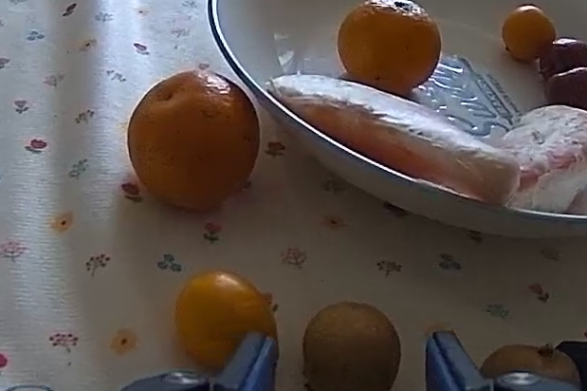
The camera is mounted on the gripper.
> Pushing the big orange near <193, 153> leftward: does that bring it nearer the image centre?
No
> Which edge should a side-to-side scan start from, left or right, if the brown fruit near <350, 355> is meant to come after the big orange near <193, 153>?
Left
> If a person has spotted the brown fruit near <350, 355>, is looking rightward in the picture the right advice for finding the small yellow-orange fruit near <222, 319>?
No
